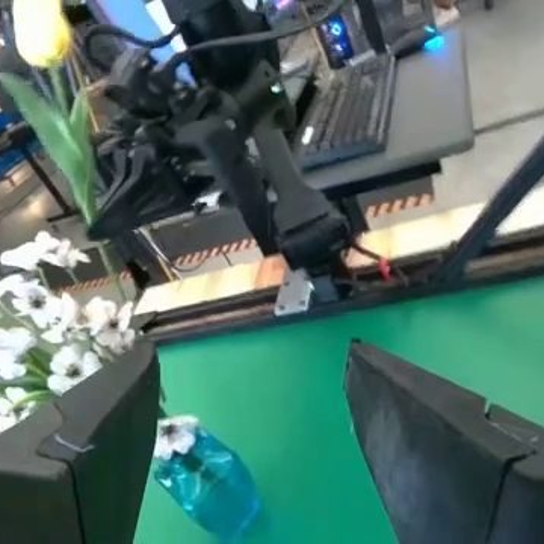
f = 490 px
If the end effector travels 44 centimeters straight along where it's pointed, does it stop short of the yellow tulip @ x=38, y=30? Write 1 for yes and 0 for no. 0
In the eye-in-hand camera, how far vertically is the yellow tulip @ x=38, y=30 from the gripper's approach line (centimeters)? 10.0 centimeters up
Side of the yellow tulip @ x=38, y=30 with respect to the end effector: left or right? Left
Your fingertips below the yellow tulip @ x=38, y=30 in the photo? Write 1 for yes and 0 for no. 1
